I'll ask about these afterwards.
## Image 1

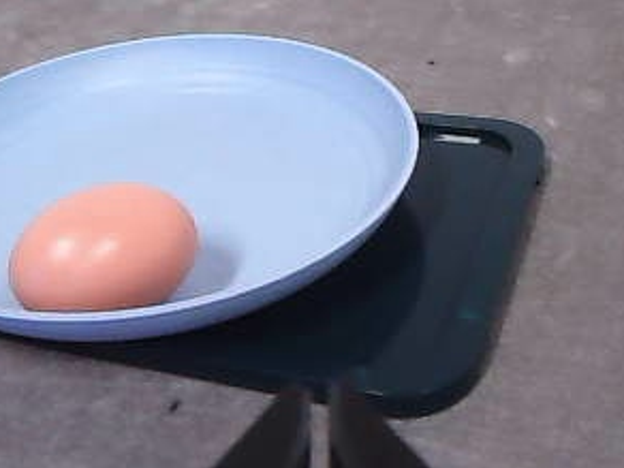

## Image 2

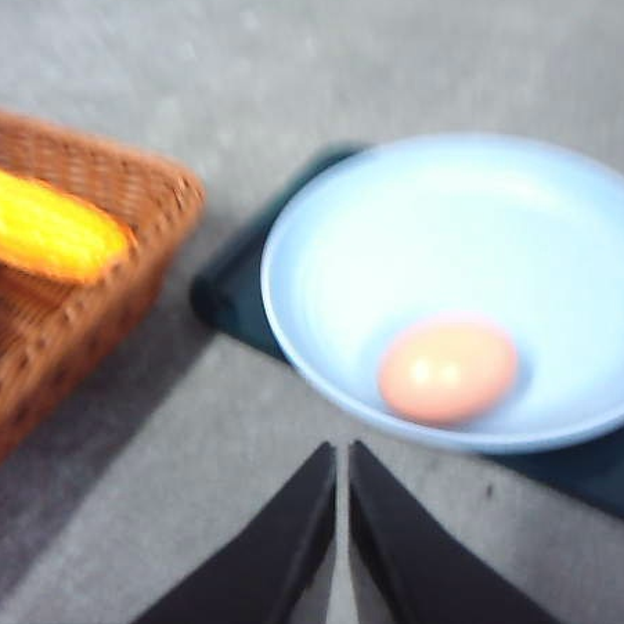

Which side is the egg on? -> right
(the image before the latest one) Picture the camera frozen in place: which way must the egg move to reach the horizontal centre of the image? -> right
